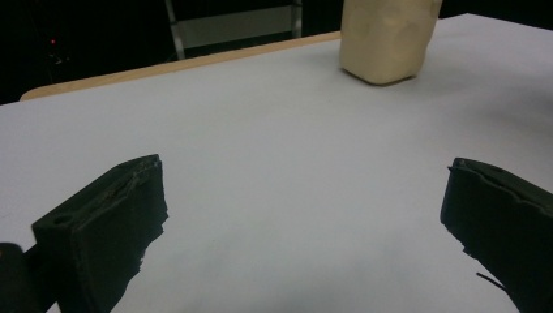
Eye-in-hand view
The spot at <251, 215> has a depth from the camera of 18.7 cm.
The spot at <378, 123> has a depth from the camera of 27.1 cm.
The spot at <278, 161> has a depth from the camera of 23.0 cm.
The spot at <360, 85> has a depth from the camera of 33.5 cm.
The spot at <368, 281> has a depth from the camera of 15.1 cm.
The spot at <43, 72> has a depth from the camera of 115.1 cm.
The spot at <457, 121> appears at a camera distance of 26.8 cm.
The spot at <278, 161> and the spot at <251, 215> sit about 5.9 cm from each other.
